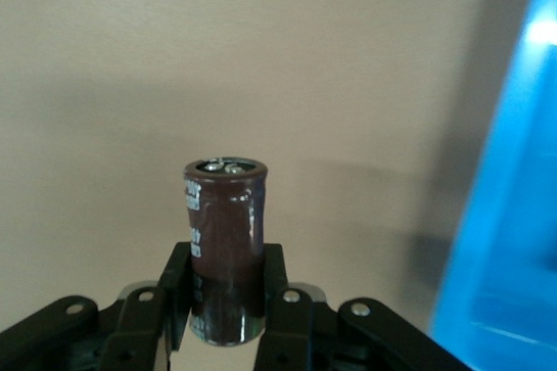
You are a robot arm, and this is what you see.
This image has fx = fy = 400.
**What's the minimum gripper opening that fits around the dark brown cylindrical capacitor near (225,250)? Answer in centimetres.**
2.5 centimetres

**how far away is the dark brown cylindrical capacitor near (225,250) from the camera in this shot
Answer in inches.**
5.0 inches

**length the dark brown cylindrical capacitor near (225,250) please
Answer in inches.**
2.5 inches

